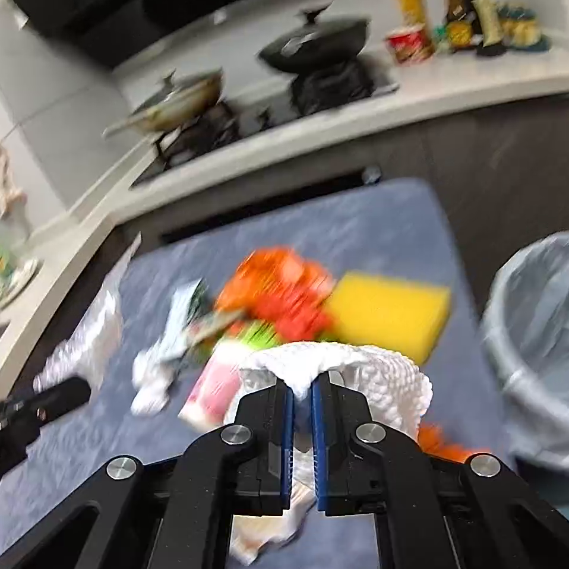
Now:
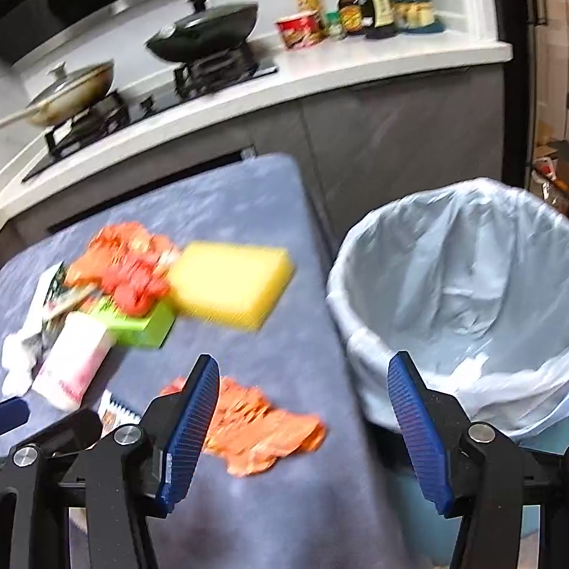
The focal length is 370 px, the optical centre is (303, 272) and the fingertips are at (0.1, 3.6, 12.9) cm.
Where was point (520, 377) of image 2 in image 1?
out of view
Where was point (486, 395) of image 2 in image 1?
out of view
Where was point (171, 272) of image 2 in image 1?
[331, 304]
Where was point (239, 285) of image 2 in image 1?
[404, 323]
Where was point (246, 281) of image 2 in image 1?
[411, 319]
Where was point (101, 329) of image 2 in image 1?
[254, 356]
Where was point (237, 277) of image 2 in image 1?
[402, 314]
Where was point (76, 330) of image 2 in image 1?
[228, 356]
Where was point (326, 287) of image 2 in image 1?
[480, 324]
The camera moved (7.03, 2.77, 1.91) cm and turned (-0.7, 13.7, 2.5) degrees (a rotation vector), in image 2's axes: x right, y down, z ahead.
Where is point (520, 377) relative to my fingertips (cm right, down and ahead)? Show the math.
Match in image 1: out of view, so can't triangulate
Estimated depth ≈ 20.0 cm
Right of the camera ≈ 13.9 cm
Down from the camera ≈ 6.8 cm
Offset = (right, down, depth) - fingertips = (13.9, 6.8, 20.0) - (0.1, 3.6, 12.9) = (13.8, 3.2, 7.1) cm
Between the fingers? no
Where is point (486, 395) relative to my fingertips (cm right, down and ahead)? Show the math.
Match in image 1: out of view, so can't triangulate
Estimated depth ≈ 20.3 cm
Right of the camera ≈ 11.6 cm
Down from the camera ≈ 7.8 cm
Offset = (right, down, depth) - fingertips = (11.6, 7.8, 20.3) - (0.1, 3.6, 12.9) = (11.5, 4.2, 7.4) cm
Between the fingers? no
